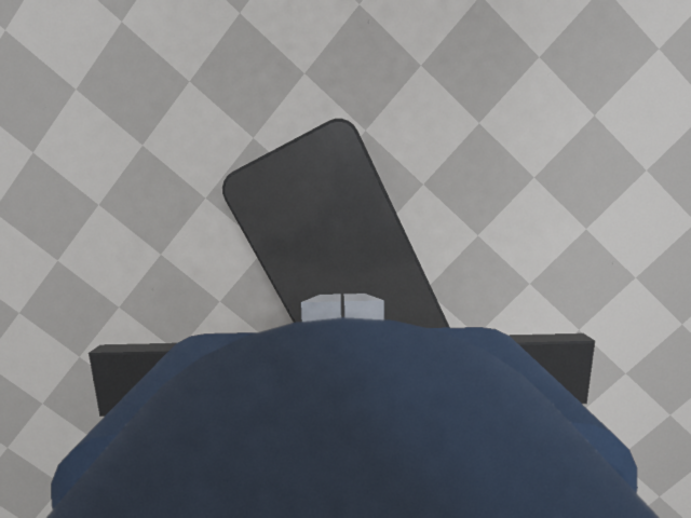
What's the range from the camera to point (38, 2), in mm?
181

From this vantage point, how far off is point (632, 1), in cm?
17.9

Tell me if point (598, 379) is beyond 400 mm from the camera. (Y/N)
N

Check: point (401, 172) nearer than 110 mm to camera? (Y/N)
N

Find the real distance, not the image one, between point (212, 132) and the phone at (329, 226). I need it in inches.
3.0

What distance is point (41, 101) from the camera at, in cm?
19.0

